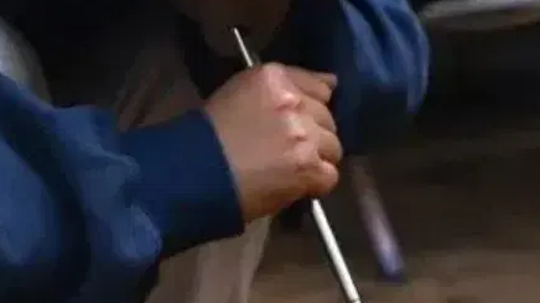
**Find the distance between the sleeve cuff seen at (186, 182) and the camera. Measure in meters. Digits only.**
1.792

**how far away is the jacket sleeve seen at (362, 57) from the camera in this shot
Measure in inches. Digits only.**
79.4

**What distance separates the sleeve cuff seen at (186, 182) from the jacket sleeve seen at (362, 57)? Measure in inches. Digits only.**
10.6

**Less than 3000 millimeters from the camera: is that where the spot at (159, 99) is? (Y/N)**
Y

